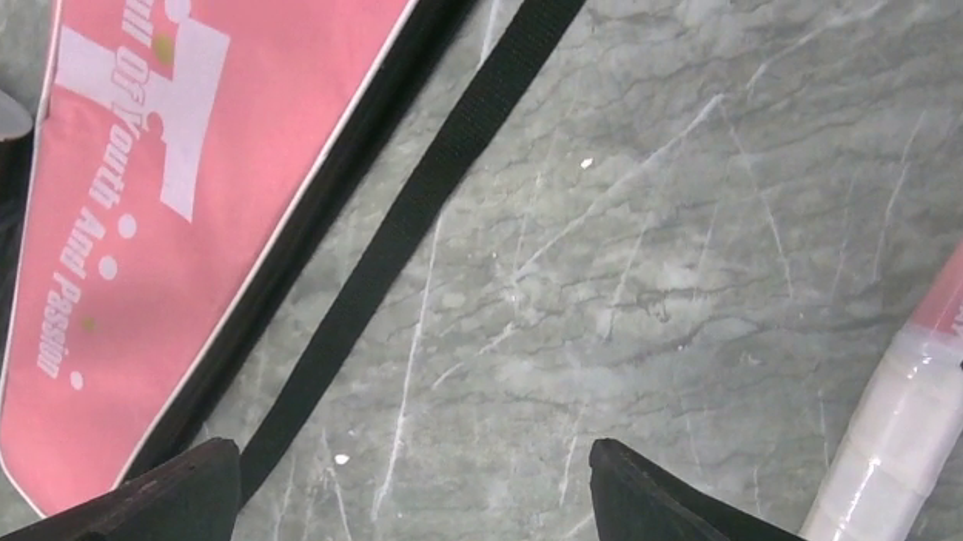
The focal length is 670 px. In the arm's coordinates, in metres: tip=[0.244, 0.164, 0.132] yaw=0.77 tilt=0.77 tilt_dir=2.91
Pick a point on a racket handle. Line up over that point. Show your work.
Racket handle: at (925, 386)
Going straight down, the gripper lands at: (572, 343)
Error right in the image ≈ 0.108 m
Error up in the image ≈ 0.004 m
Image right, in the arm's axes = (cos(yaw), sin(yaw)) = (cos(0.77), sin(0.77)) = (0.718, 0.696)
Image up, in the arm's axes = (-sin(yaw), cos(yaw)) = (-0.696, 0.718)
Move = error right × image right + error up × image up = 0.108 × (0.718, 0.696) + 0.004 × (-0.696, 0.718) = (0.075, 0.078) m
New position = tip + move = (0.244, 0.164) + (0.075, 0.078) = (0.319, 0.242) m
Distance to move = √(0.075² + 0.078²) = 0.108 m
Lined up before the move (within 0.02 m)? 0.108 ≥ 0.02, so no
